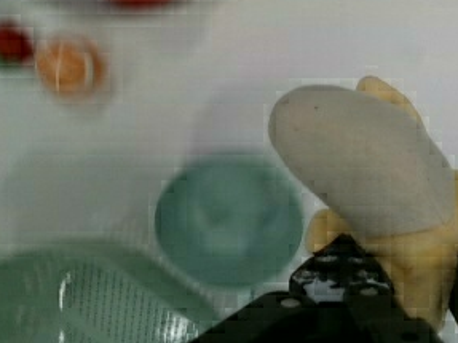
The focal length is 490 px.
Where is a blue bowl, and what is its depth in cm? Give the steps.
Position in the image: (229, 220)
Edges: (155, 220), (302, 220)
Size in the image = 302 - 155 = 147 px
True size ≈ 13.9 cm
Distance = focal length * true size / size in the image = 490 * 13.9 / 147 = 46.3 cm
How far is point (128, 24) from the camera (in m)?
0.50
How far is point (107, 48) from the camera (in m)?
0.50
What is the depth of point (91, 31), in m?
0.50
